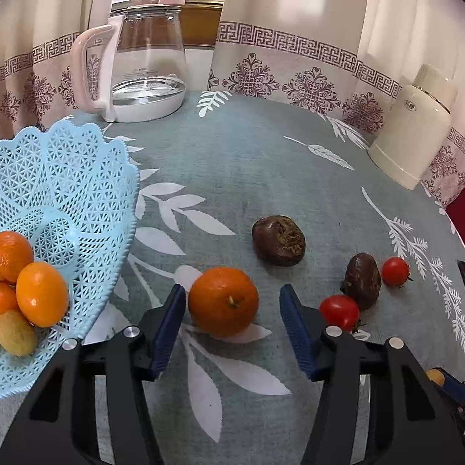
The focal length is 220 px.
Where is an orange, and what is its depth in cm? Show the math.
Position in the image: (224, 297)
Endpoints: (192, 285), (254, 316)
Size in the image = √((254 − 192)² + (316 − 285)²) = 69 px
Actual size ≈ 3.7 cm
Distance = focal length × actual size ÷ size in the image = 220 × 3.7 ÷ 69 = 11.8 cm
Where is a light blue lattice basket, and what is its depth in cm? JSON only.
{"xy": [63, 187], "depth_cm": 15.2}
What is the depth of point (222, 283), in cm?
11.1
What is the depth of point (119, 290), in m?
0.128
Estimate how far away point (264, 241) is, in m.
0.154
